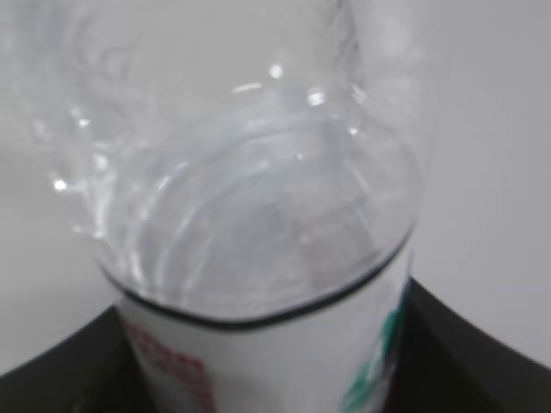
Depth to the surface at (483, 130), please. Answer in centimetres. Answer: It's 29.0 centimetres away.
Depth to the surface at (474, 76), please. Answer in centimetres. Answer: It's 29.7 centimetres away.
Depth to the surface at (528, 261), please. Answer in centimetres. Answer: It's 26.5 centimetres away.
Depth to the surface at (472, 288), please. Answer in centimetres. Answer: It's 27.2 centimetres away.
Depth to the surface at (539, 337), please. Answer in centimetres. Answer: It's 25.6 centimetres away.
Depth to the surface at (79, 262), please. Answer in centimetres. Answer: It's 21.0 centimetres away.
